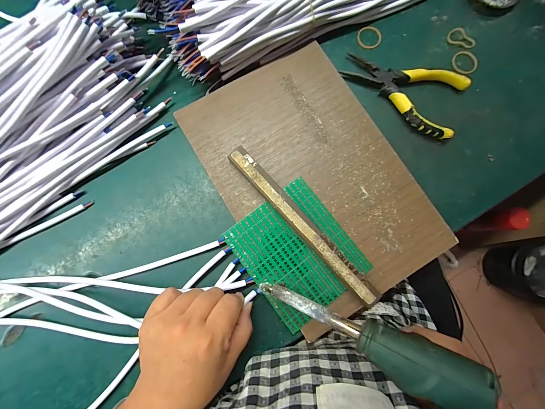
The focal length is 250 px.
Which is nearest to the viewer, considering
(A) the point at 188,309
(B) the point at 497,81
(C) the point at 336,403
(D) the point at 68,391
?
(C) the point at 336,403

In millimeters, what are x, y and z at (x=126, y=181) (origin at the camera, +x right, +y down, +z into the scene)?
(-171, -27, 288)

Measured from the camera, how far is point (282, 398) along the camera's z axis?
0.191 meters

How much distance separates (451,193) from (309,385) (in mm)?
258

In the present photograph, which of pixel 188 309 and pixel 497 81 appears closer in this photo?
pixel 188 309

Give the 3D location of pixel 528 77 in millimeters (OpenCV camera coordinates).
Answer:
(318, -159, 306)

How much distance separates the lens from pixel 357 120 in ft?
0.966

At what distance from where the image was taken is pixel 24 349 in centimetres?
25.4

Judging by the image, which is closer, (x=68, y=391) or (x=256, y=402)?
(x=256, y=402)

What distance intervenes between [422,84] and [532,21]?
17.3cm

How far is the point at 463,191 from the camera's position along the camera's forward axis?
289mm

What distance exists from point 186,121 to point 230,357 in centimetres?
25.2

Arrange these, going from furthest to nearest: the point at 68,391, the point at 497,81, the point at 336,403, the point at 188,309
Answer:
the point at 497,81 → the point at 68,391 → the point at 188,309 → the point at 336,403

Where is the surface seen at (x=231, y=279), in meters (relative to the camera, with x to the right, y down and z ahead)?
(-0.044, 0.080, 0.263)

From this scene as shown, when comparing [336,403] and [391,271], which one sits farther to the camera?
[391,271]

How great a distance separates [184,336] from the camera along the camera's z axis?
0.633 ft

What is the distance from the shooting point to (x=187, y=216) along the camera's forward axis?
0.282 meters

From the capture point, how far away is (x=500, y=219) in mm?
686

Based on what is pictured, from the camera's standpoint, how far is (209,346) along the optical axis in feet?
0.629

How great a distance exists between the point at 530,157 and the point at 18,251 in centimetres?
59.7

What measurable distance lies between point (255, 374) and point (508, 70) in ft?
1.491

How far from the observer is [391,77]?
0.975ft

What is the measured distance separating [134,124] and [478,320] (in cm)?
119.3
